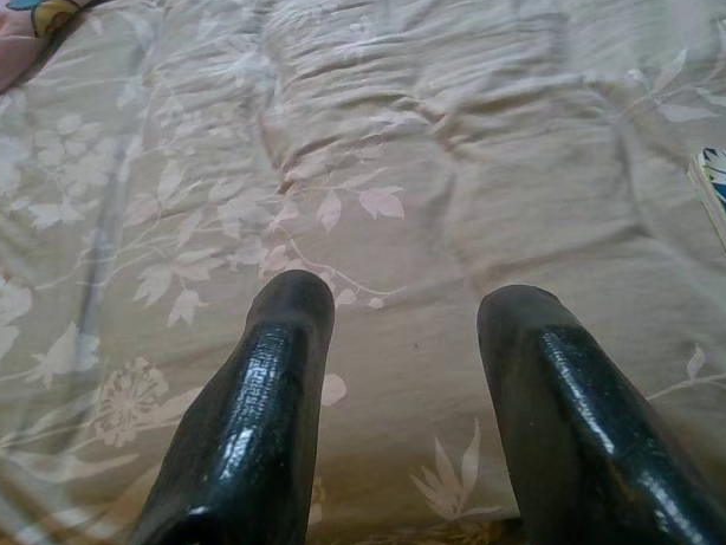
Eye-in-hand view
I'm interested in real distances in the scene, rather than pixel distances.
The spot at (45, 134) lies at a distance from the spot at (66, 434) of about 0.333 m.
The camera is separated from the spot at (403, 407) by 0.297 m.
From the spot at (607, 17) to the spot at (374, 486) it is 0.439 m.
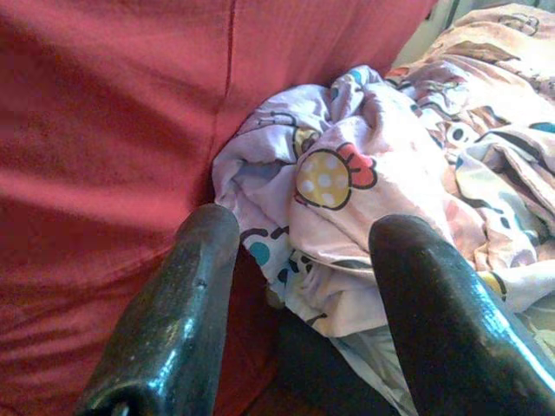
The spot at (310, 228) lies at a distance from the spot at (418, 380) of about 0.280 m.
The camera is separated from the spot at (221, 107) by 0.337 m.
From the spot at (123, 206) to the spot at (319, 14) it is 0.299 m.
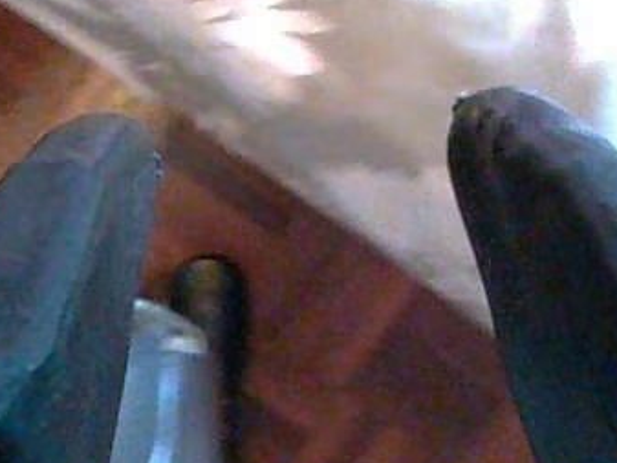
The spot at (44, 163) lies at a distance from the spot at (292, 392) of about 0.621 m.
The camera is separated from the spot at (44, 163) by 0.074 m.
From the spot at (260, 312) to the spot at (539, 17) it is 0.476 m.
